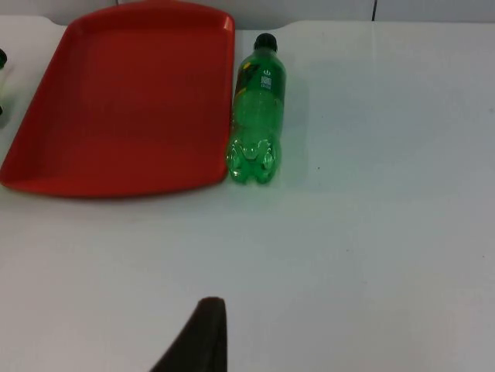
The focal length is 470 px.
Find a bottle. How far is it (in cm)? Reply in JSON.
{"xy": [257, 116], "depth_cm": 50.7}
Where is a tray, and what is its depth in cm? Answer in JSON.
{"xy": [124, 93], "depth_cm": 63.1}
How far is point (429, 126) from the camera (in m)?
0.56
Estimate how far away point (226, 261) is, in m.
0.45
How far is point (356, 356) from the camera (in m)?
0.39
